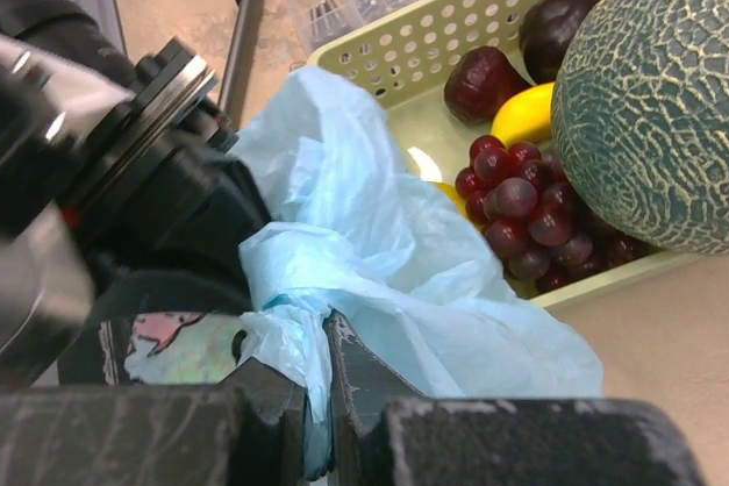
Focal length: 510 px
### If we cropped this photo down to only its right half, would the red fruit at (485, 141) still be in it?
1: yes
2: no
1

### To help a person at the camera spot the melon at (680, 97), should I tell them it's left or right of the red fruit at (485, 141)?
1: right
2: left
1

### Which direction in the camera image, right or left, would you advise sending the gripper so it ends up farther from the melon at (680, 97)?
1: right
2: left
2

